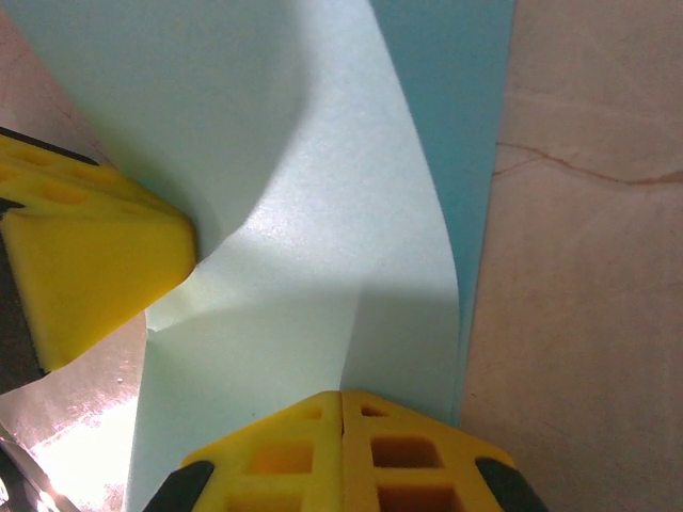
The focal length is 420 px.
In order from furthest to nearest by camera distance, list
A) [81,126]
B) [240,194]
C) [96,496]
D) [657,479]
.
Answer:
[96,496], [81,126], [240,194], [657,479]

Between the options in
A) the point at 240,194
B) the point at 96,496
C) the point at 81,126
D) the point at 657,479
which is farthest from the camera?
the point at 96,496

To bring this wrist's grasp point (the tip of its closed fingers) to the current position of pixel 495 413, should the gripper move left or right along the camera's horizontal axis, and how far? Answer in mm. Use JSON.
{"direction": "right", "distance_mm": 27}

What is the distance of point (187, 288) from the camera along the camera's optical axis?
0.12 m

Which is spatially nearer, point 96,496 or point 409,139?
point 409,139

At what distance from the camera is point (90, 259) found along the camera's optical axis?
8.3 cm

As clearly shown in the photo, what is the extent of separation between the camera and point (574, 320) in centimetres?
6.2

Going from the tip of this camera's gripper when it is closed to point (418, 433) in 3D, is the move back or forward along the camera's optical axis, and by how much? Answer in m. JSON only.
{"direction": "back", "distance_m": 0.022}

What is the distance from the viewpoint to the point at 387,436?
0.234 feet

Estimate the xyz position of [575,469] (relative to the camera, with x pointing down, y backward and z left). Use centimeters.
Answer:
(3.5, -6.8, -3.9)

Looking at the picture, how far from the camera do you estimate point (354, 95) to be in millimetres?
70

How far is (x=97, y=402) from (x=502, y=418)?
0.17 metres

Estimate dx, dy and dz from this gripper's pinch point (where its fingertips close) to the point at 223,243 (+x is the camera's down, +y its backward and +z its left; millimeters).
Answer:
(-38, -8, 29)

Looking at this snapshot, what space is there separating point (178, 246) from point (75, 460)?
0.624 feet

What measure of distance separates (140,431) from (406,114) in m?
0.16

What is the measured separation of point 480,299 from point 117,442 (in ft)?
0.58

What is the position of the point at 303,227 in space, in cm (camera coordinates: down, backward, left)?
(-0.6, -8.5, 0.7)

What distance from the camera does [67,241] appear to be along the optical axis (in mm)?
79

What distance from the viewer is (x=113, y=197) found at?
0.10 metres

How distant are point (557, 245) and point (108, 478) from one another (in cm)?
22.4

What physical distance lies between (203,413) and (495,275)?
0.10 meters

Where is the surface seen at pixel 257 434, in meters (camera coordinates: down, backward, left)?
(0.031, -0.072, 0.014)

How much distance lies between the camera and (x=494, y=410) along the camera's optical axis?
0.07 meters

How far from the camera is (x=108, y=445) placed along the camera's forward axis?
7.30 inches

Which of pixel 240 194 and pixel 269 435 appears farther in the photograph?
pixel 240 194

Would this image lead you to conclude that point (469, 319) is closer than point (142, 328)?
Yes

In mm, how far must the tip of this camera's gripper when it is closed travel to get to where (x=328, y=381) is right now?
8
